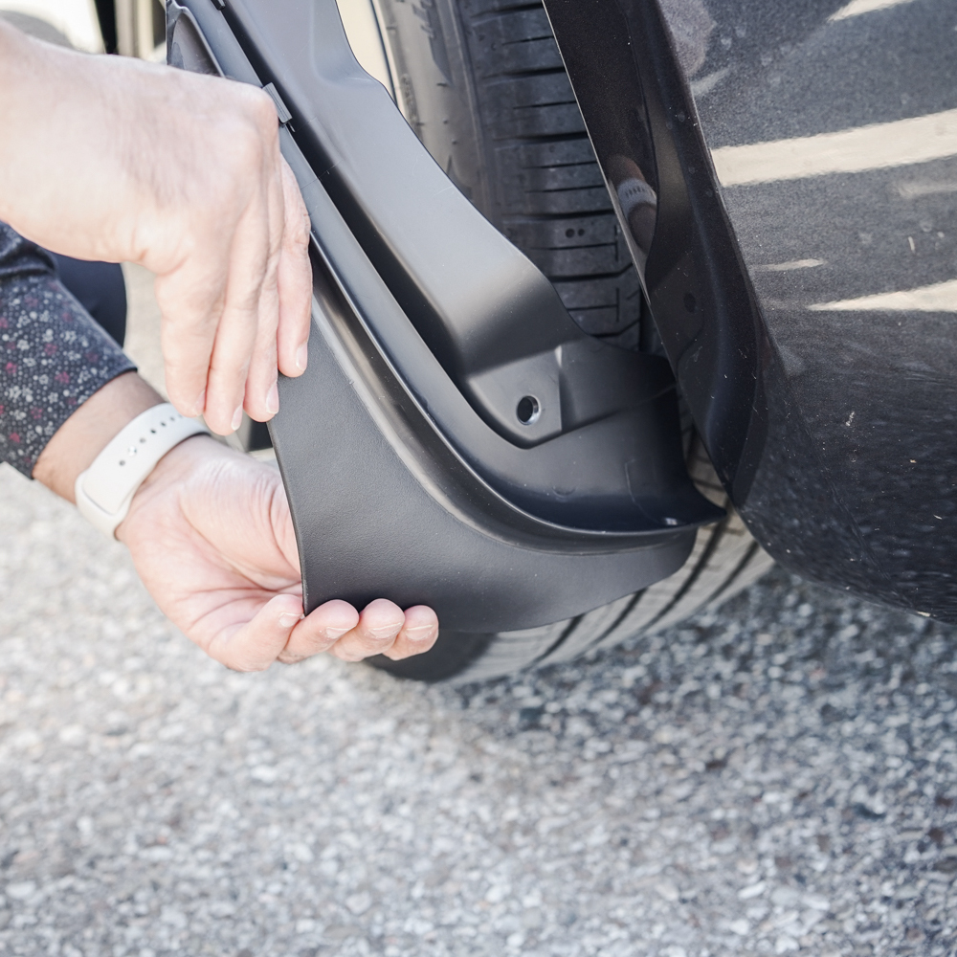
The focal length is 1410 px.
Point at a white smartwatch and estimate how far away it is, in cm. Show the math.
Pixel: (129, 464)
Edges: (83, 516), (176, 411)
Size in pixels = √((176 − 83)² + (516 − 411)²) = 140 px
True size ≈ 6.0 cm
Depth = focal length × true size / size in pixels = 1410 × 6.0 / 140 = 60.4 cm
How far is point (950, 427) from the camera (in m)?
0.45
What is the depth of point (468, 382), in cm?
51.3
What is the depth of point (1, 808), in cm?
65.1
